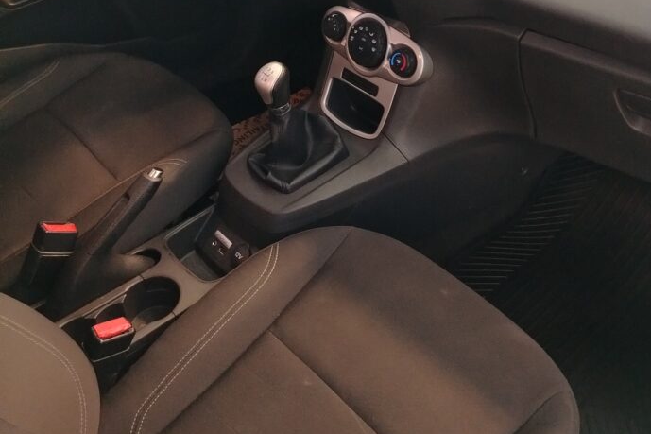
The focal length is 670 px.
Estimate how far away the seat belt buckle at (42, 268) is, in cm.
92.3
